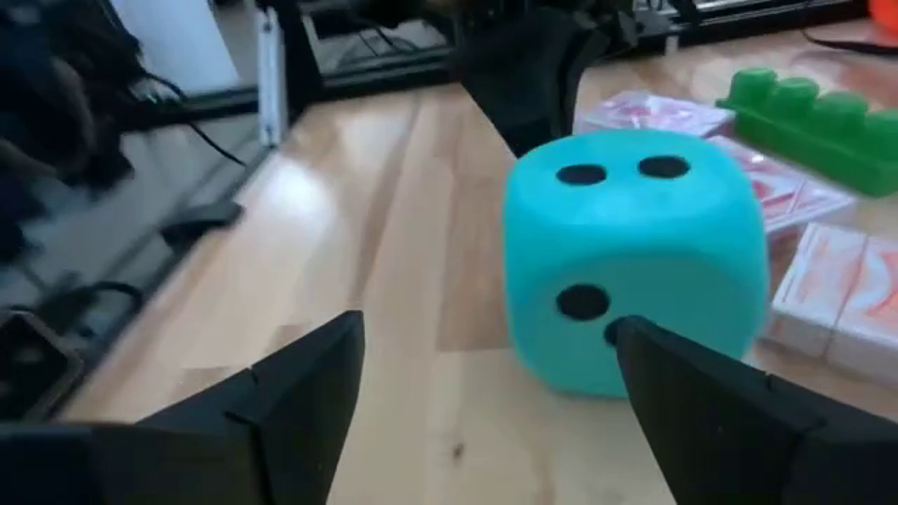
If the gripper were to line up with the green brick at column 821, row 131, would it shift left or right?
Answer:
right
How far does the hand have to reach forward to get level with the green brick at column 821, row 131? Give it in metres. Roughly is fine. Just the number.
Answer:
0.18
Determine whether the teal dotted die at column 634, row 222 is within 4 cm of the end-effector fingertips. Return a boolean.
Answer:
False
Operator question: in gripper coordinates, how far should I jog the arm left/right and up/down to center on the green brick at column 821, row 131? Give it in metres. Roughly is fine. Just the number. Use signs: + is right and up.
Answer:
[0.21, 0.03]
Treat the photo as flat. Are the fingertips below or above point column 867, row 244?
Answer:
Below
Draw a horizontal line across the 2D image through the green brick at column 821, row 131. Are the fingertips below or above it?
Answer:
Below
